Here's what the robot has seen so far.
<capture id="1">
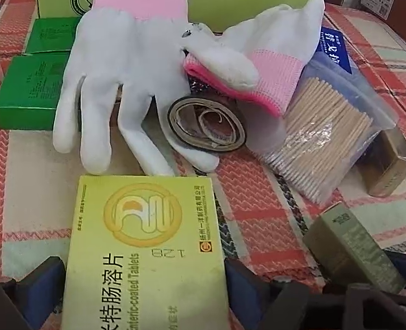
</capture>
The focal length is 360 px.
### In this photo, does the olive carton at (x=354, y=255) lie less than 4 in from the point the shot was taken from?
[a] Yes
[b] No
b

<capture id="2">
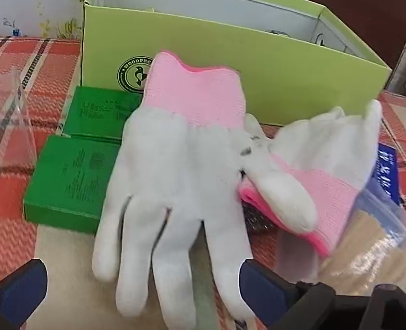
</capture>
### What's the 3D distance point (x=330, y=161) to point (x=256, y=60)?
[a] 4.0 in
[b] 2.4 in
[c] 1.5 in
a

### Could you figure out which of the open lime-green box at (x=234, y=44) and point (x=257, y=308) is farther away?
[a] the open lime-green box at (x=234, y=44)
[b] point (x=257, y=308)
a

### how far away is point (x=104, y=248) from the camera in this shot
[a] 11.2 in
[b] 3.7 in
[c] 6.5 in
c

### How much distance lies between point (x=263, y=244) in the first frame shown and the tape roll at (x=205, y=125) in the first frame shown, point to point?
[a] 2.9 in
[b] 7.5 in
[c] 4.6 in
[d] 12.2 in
a

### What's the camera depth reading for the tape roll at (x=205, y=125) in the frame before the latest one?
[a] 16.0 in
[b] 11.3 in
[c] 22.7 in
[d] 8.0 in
d

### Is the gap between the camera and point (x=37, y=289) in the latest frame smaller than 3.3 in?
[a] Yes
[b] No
b

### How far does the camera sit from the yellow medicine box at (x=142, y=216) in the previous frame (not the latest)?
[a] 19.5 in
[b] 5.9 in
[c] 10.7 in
b

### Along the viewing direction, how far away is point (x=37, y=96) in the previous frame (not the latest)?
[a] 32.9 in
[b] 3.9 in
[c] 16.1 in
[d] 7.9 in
d

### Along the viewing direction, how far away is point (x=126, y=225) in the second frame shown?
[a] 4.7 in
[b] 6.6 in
b

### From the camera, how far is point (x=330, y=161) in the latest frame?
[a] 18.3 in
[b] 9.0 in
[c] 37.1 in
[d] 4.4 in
b

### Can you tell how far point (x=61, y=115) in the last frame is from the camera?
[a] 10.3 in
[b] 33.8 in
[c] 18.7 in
a

